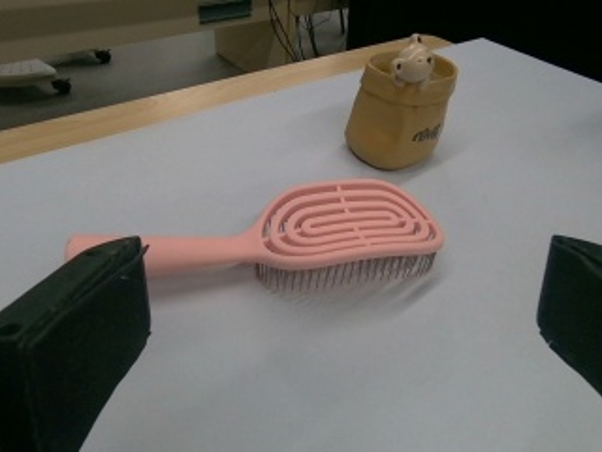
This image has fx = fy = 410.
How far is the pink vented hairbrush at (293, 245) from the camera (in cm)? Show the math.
Actual size ≈ 6.3 cm
Edges: (286, 190), (299, 289)
Size in the image = √((299 − 286)² + (289 − 190)²) = 100 px
Distance = focal length × actual size ÷ size in the image = 410 × 6.3 ÷ 100 = 25.8 cm
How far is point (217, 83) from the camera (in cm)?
50.2
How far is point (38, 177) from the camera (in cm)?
31.1
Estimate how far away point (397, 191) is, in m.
0.278
